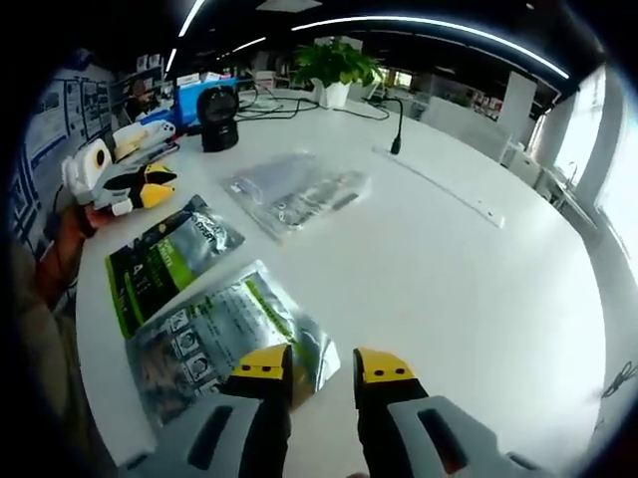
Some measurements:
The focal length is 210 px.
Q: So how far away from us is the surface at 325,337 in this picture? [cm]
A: approximately 14.1 cm
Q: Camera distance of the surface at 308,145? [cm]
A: approximately 38.0 cm
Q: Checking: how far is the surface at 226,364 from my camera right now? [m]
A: approximately 0.114 m
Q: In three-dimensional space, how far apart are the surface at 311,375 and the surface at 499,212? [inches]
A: approximately 16.3 in
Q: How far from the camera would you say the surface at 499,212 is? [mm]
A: approximately 307 mm
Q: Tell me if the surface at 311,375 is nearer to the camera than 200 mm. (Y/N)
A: Y
